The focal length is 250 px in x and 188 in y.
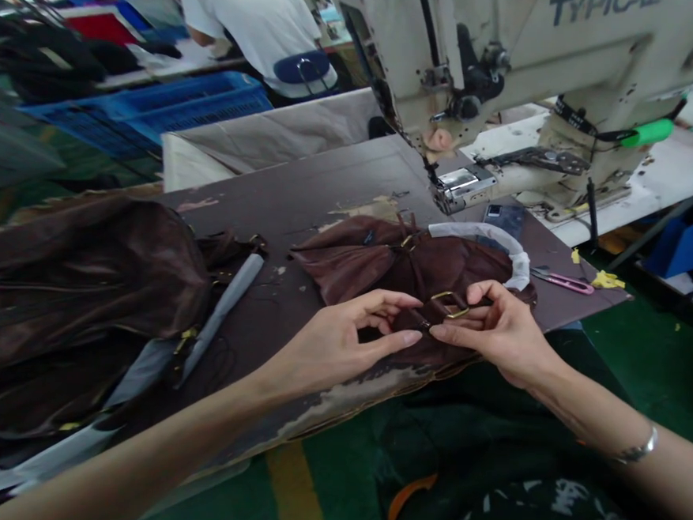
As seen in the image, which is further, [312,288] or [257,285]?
[257,285]

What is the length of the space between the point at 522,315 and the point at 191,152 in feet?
4.472

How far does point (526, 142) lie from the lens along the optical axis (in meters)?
0.563

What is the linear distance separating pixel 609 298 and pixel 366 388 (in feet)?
1.254

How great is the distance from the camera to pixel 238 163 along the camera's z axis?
1318mm

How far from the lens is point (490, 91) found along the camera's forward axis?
20.7cm

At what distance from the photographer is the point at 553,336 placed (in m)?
0.394

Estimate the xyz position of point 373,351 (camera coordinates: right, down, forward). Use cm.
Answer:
(1.9, 9.6, 20.6)

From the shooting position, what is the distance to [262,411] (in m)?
0.204

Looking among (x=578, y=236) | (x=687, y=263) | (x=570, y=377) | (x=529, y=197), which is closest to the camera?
(x=570, y=377)

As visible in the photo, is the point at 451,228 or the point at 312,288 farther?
the point at 312,288

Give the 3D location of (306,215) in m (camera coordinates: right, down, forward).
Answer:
(-0.078, -0.130, 0.643)

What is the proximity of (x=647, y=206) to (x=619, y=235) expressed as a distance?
73.8cm

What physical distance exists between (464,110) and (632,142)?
27.8cm

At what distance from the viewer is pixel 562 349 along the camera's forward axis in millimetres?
359

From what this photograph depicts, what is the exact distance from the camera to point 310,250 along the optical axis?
467mm

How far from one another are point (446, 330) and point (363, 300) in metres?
0.081

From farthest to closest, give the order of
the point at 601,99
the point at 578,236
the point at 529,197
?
the point at 529,197 > the point at 578,236 > the point at 601,99

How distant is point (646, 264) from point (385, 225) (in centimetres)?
105.6

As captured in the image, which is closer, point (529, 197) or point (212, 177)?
point (529, 197)

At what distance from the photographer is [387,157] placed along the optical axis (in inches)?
27.50

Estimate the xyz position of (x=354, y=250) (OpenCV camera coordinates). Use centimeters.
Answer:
(1.3, -1.9, 41.0)

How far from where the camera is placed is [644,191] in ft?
1.045
